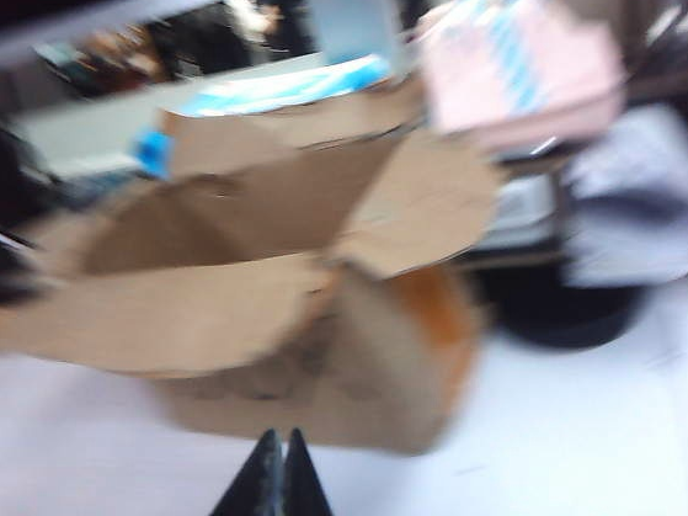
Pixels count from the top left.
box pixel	x=296, y=296
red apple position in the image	No red apple visible.
